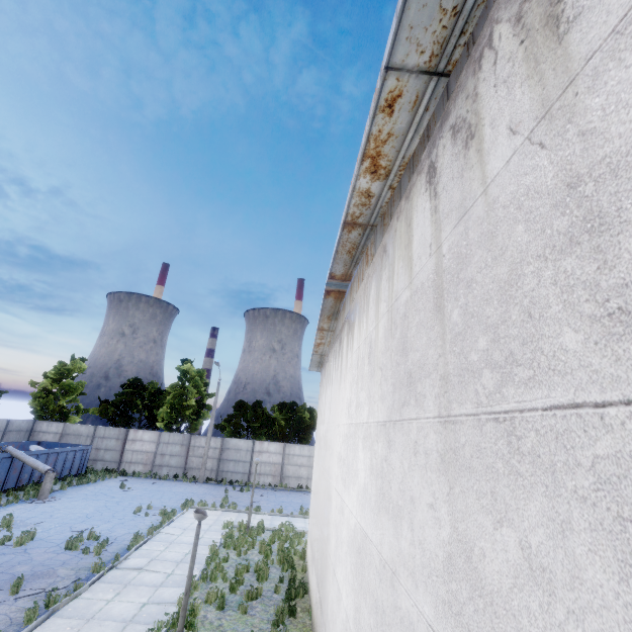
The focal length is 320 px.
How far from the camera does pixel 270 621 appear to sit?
28.8ft

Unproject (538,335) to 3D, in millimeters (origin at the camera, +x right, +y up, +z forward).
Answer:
(1021, -87, 1492)

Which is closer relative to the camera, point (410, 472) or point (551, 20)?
point (551, 20)

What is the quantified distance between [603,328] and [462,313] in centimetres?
105

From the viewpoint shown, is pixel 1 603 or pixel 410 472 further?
pixel 1 603

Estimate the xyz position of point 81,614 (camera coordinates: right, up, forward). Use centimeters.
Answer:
(-623, -793, 857)

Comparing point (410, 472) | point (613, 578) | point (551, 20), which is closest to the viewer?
point (613, 578)

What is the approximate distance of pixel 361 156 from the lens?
3.97 m

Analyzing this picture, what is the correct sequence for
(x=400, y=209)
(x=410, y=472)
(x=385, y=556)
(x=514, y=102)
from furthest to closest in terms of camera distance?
(x=400, y=209) > (x=385, y=556) > (x=410, y=472) > (x=514, y=102)

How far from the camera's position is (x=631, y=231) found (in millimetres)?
1107

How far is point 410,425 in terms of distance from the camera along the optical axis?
301 cm

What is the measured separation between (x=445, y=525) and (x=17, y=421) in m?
37.5

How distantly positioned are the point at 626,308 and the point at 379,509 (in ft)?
11.3

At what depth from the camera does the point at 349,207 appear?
507 centimetres

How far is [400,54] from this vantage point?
109 inches

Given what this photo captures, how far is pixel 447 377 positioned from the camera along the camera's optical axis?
7.73ft

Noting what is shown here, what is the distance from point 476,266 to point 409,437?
171 cm

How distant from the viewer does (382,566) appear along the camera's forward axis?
3380 mm

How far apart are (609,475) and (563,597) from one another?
534 mm

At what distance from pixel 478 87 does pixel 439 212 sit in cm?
90

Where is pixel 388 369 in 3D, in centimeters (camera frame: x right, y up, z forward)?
(88, -65, 392)

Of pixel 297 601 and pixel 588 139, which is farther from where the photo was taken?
pixel 297 601

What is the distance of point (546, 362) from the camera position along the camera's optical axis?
143 centimetres
